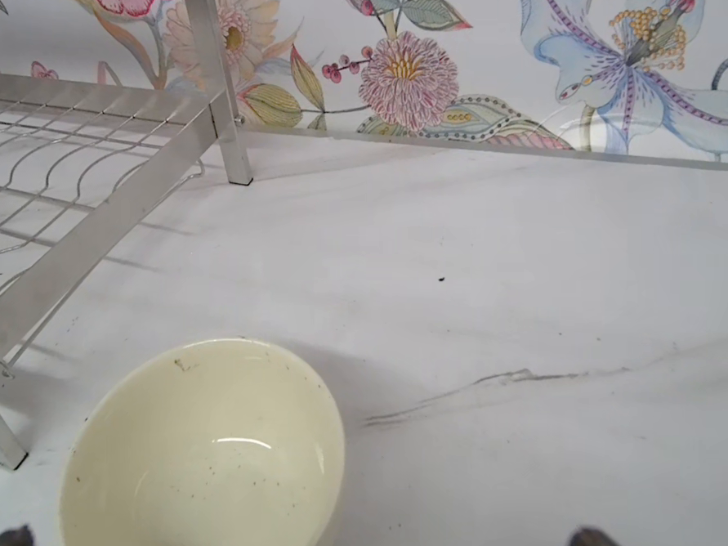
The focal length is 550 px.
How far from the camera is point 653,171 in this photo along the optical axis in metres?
0.439

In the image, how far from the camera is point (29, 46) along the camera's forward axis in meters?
0.602

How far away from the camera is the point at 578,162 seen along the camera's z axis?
0.454m

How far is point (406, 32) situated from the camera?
0.490 metres

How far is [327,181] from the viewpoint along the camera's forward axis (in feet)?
1.494

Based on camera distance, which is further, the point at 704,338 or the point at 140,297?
the point at 140,297

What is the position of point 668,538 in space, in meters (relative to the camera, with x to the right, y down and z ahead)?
(0.124, 0.103, 0.252)

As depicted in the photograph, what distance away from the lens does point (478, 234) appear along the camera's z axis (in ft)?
1.299

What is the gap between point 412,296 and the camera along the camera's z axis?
0.355m

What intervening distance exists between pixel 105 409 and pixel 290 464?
0.091 meters

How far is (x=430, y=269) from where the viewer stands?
1.222 feet

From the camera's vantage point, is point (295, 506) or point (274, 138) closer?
point (295, 506)

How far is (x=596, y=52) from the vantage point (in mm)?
465

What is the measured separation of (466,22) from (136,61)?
0.357 meters

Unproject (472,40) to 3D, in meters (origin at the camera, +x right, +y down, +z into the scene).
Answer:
(0.090, -0.189, 0.481)

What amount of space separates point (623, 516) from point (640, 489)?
1.6cm

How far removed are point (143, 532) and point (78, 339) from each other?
0.475 ft

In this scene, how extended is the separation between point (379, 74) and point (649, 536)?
39.9 centimetres

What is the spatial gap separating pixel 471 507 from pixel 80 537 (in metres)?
0.167

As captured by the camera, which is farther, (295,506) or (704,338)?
(704,338)

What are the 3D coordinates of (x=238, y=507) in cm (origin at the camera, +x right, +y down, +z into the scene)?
(-6.2, 10.5, 26.2)

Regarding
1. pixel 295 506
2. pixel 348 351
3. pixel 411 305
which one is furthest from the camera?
pixel 411 305

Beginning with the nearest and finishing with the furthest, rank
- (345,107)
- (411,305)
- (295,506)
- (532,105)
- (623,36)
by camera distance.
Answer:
(295,506) → (411,305) → (623,36) → (532,105) → (345,107)
